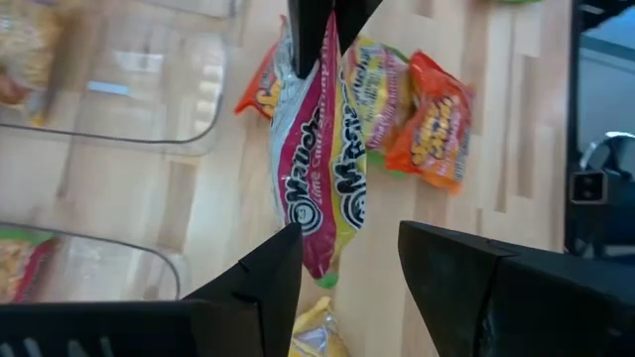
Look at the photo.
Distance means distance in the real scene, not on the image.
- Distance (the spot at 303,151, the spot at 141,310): 0.125 meters
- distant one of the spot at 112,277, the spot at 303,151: the spot at 112,277
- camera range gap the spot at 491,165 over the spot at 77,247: 0.119 meters
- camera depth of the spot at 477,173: 0.430 meters
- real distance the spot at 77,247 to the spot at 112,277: 0.045 meters
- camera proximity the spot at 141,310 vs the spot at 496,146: the spot at 141,310
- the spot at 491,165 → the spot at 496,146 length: 0.028 meters
